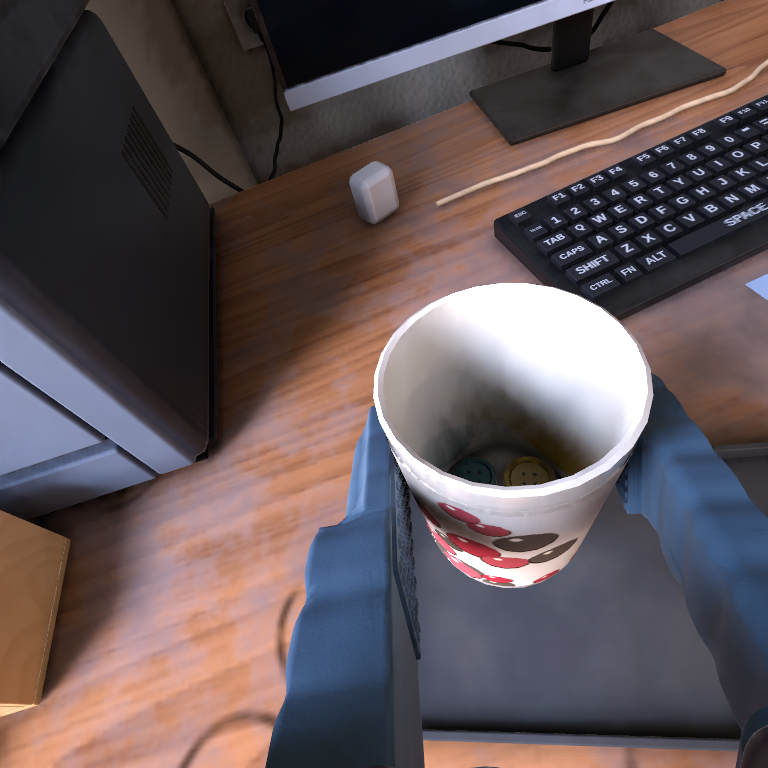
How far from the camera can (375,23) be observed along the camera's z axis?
1.524 ft

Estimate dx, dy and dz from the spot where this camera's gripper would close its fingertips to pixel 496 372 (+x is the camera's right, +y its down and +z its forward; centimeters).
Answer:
(3.9, -2.8, -0.6)

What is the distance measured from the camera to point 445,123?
1.890ft

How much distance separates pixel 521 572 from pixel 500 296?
0.10m

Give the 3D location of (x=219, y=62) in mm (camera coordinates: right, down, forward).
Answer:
(-279, -544, 796)

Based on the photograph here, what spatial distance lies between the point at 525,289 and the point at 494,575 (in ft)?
0.36

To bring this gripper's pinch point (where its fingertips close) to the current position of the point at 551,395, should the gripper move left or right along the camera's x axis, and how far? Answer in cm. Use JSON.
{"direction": "right", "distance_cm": 6.1}

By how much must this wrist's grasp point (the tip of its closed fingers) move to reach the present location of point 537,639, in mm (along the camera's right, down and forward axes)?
(72, 109, 41)

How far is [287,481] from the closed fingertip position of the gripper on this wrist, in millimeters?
160

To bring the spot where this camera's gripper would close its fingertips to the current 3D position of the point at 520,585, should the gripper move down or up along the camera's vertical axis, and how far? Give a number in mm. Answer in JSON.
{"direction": "down", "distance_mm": 61}

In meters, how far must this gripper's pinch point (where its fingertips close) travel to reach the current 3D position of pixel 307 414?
0.18

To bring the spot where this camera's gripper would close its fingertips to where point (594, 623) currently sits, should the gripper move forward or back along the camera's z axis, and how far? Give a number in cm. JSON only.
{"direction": "forward", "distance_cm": 4.0}

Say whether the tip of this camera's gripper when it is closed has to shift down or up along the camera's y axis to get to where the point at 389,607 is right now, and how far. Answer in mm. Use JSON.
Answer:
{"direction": "down", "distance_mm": 25}

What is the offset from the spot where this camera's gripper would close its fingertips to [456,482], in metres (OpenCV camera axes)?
(0.011, 0.002, -0.080)

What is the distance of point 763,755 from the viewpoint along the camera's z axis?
0.07 meters

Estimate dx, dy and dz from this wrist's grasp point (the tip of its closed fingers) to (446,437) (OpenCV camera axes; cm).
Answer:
(2.2, 0.2, 1.6)

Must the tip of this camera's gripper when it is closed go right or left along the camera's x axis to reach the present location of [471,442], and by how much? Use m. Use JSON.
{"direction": "right", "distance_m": 0.036}

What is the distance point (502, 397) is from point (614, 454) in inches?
3.60

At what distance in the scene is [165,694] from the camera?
271 mm

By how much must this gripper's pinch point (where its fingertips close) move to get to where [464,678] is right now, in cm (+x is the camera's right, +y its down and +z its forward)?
(3.4, 12.8, 3.9)
